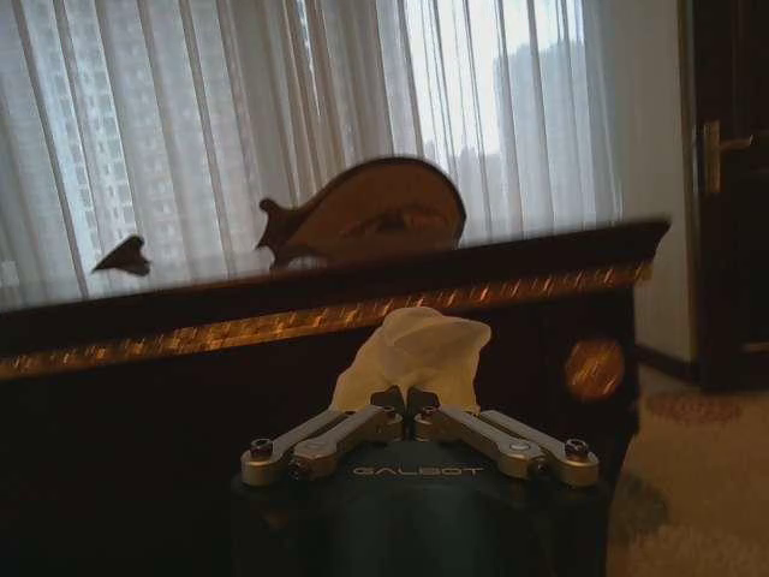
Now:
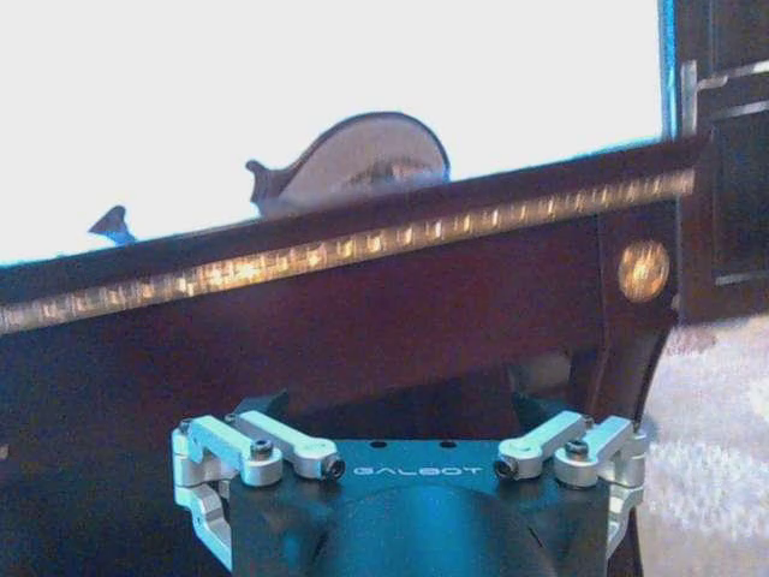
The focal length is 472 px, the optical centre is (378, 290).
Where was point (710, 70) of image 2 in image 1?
[734, 131]
